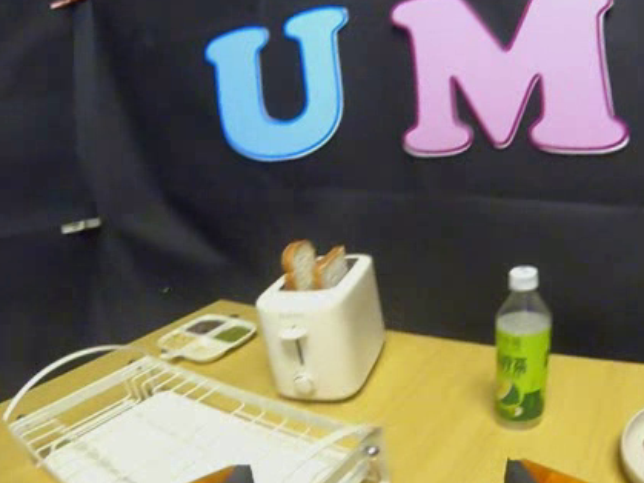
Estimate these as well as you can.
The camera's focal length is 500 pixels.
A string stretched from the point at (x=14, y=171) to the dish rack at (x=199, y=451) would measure 852 mm.
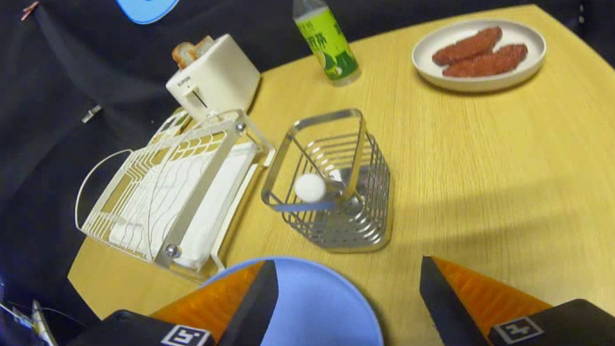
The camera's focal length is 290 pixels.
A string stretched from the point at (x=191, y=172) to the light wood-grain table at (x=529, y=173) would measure 498 mm.
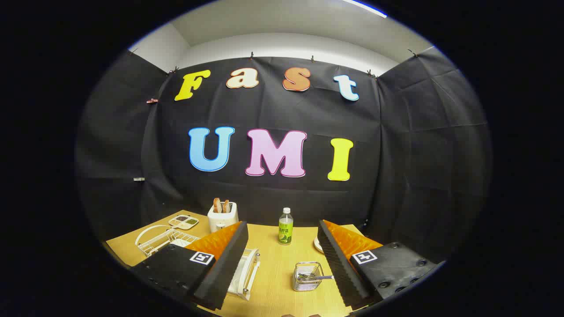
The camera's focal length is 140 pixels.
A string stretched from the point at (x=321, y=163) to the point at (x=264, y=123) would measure 429 mm.
